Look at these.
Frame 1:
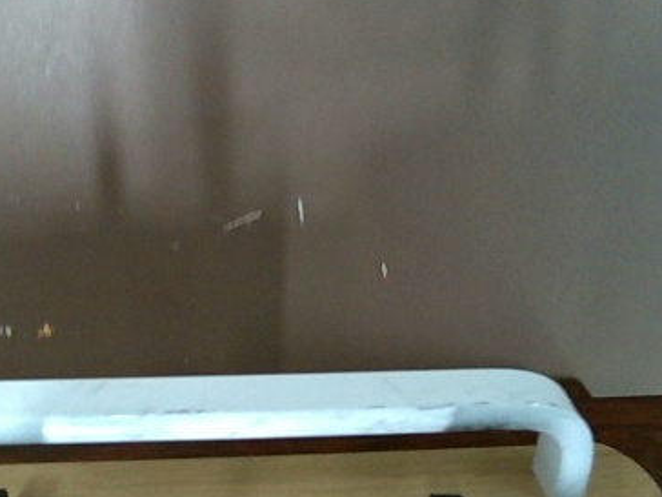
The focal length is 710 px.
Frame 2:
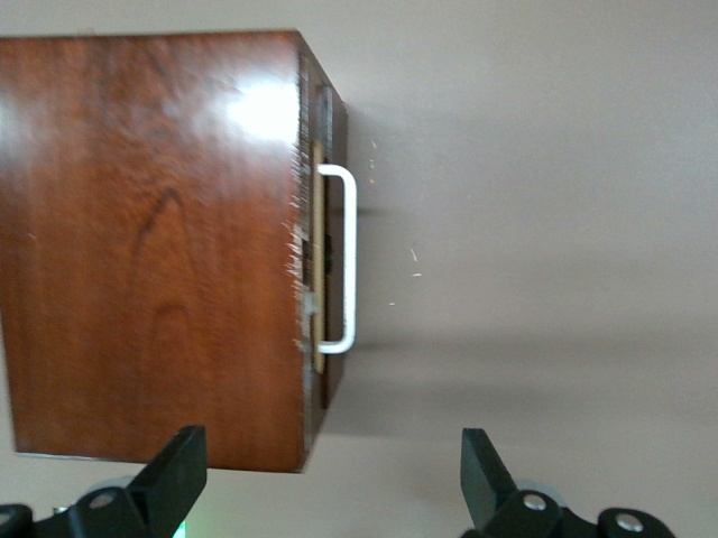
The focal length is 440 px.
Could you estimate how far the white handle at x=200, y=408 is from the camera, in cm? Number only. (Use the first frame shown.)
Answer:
17.0
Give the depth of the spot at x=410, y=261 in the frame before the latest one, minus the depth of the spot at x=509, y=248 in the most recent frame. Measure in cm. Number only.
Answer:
-20.6
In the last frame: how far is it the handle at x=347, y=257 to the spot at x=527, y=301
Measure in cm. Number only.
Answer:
26.3
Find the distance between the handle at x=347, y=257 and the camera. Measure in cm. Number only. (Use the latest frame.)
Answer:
37.8
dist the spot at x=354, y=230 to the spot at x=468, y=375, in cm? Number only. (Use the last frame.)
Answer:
27.4
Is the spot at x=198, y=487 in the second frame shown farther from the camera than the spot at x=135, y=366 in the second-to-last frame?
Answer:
no
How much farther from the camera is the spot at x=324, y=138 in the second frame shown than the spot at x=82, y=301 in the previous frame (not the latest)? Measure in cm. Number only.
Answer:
9.0
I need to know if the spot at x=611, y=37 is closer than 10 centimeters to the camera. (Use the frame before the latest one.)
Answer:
no
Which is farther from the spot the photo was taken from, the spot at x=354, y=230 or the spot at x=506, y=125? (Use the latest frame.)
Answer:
spot at x=506, y=125
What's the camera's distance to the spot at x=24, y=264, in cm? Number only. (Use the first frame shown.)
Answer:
28.7
